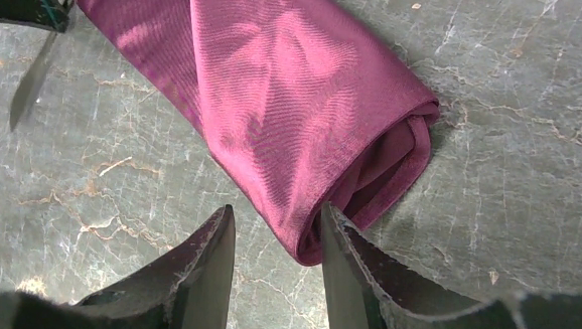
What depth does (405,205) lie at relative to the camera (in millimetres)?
172

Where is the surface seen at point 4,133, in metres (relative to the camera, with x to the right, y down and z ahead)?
(-0.243, -0.026, 0.361)

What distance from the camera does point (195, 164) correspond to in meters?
0.24

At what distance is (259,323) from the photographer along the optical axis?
0.662 feet

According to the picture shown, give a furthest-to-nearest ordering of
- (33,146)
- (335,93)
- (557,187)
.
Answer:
1. (33,146)
2. (335,93)
3. (557,187)

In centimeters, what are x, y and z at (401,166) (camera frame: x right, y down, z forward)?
(4.3, 0.1, 17.1)

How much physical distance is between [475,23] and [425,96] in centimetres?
3.7

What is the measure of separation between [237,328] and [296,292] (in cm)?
3.9

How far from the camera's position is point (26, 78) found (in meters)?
0.35

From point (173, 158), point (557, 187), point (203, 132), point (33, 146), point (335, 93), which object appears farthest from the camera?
point (33, 146)

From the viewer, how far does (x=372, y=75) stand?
164 mm

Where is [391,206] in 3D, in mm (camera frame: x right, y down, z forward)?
(40, 17, 175)

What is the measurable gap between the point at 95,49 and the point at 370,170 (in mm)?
230

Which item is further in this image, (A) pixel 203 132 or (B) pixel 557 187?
(A) pixel 203 132

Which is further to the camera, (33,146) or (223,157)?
(33,146)

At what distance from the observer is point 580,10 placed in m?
0.15

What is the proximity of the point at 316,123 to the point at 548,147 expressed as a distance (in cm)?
8.1

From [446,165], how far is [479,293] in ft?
0.15

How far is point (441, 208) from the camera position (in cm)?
16.5

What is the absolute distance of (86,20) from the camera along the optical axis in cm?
31.2

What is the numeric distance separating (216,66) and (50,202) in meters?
0.19

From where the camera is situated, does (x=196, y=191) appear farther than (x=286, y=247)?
Yes

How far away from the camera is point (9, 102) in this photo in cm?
36.2
